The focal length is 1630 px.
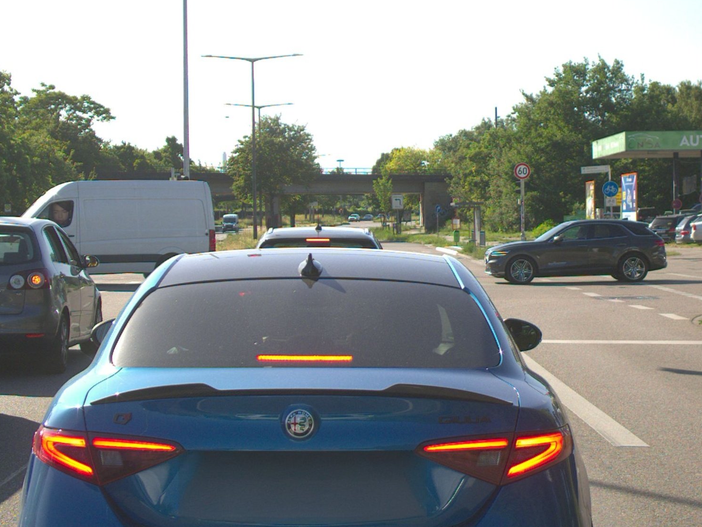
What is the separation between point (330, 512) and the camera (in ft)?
15.0

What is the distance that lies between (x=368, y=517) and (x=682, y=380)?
1212cm

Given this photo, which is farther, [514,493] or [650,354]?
[650,354]

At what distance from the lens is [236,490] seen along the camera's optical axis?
466cm

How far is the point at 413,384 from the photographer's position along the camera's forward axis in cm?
488

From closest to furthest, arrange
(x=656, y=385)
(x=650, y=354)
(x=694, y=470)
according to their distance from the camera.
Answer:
(x=694, y=470) < (x=656, y=385) < (x=650, y=354)

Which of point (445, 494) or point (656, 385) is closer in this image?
point (445, 494)

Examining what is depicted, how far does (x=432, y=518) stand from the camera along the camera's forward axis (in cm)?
460

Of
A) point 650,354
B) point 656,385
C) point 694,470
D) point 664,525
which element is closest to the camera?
point 664,525

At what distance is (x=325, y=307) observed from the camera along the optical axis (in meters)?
5.06

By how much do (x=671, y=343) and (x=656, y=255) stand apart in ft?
68.8

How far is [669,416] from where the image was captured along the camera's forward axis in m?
13.2

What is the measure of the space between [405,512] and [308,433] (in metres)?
0.35

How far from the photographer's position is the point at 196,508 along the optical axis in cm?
461

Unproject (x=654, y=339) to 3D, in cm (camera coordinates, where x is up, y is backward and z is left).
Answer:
(-101, -2162, -405)

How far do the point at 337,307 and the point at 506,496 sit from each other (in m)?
0.87

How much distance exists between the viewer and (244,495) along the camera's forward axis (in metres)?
4.60

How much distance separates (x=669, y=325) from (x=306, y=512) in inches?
807

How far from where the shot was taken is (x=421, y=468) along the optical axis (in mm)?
4627

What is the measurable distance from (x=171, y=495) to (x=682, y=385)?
11.8 metres

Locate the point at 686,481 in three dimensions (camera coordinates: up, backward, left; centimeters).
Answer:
(-131, -981, -203)

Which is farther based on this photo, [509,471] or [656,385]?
[656,385]

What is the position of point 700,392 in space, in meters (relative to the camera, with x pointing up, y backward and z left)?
(-1.20, -15.25, -3.29)
